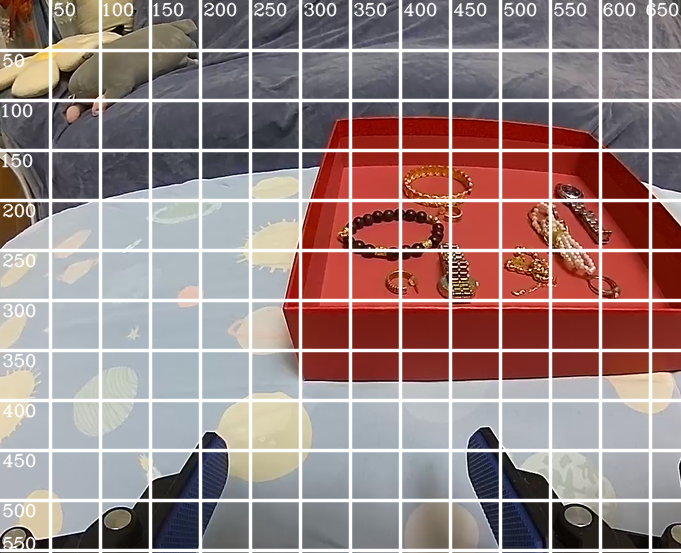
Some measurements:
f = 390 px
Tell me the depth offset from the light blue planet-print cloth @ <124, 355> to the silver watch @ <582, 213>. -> 0.058 m
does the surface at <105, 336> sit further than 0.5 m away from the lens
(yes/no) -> no
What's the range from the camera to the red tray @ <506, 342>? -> 0.158 m
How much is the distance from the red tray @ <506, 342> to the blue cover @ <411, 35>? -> 1.052 m
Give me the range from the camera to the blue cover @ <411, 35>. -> 0.936 m
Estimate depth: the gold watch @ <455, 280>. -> 0.221 m
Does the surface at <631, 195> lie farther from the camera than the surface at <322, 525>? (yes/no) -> yes
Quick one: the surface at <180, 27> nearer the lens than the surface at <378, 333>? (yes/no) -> no
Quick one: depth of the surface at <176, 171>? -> 0.839 m
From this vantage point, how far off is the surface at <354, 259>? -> 0.255 m
